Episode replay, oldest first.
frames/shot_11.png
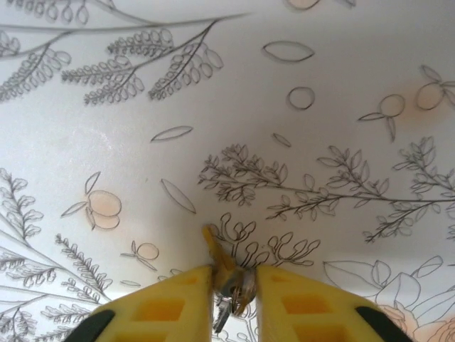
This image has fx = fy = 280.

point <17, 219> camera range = 81 millimeters.
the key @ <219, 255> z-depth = 87 millimeters.
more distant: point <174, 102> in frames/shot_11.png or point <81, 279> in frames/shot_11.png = Point <81, 279> in frames/shot_11.png.
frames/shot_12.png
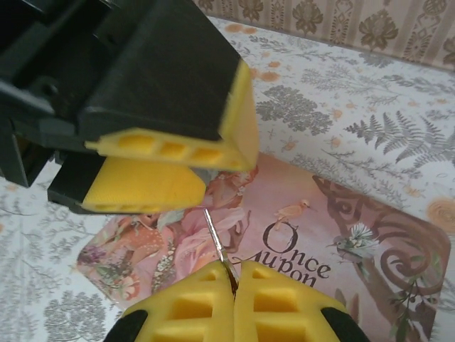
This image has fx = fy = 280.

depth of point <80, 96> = 72 millimeters.
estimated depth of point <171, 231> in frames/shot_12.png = 232 millimeters.
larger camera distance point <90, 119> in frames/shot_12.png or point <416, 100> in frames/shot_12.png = Point <416, 100> in frames/shot_12.png.
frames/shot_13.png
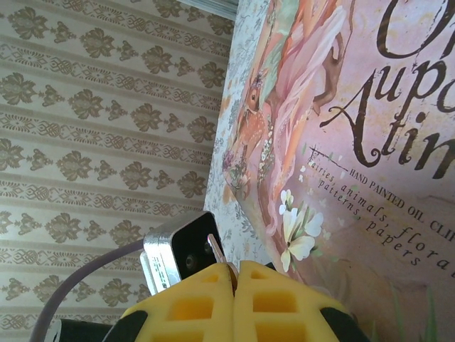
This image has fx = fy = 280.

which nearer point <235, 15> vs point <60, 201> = Point <60, 201>.
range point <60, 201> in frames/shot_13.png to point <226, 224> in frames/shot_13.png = 405 millimeters.
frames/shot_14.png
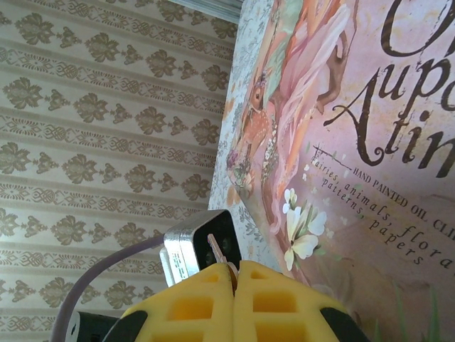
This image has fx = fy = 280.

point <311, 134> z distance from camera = 127 millimeters.
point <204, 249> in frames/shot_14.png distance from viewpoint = 157 millimeters.
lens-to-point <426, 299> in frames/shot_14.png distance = 66 millimeters.
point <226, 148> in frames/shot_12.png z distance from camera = 90 millimeters.
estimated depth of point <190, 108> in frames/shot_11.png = 68 millimeters.
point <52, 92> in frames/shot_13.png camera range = 604 millimeters.
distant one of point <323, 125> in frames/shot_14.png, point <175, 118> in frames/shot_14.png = Point <175, 118> in frames/shot_14.png.
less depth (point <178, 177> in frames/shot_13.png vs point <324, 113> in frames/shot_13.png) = Point <324, 113> in frames/shot_13.png.
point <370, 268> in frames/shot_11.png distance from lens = 91 millimeters.
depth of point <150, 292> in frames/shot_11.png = 72 millimeters.
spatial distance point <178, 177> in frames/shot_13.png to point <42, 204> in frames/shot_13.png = 303 millimeters.
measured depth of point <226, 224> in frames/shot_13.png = 459 millimeters.
